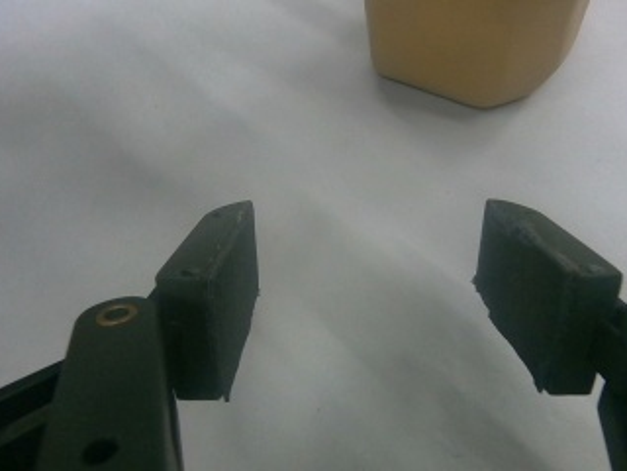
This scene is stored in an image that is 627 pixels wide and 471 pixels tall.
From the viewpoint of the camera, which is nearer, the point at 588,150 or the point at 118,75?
the point at 588,150

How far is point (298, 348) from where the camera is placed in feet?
0.392

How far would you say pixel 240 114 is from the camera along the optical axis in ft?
0.525

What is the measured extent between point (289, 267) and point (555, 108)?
107mm

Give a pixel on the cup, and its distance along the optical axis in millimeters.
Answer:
(479, 50), 121 millimeters

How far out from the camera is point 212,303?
7.2 cm

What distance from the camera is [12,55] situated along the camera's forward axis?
191mm

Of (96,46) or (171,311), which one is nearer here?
(171,311)

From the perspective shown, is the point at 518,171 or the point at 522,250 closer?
the point at 522,250

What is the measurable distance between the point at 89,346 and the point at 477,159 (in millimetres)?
122

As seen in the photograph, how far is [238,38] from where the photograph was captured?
0.179 m

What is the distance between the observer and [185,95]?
0.168 meters

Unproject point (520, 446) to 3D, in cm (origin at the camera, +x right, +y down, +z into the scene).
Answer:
(5.1, 5.2, 10.1)

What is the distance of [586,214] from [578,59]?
0.066 metres

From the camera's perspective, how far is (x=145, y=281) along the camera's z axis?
13.5 centimetres

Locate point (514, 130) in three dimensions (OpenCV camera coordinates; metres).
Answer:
(0.069, -0.036, 0.142)

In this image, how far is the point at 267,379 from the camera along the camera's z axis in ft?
0.384

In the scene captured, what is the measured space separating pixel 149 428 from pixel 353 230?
0.301 feet
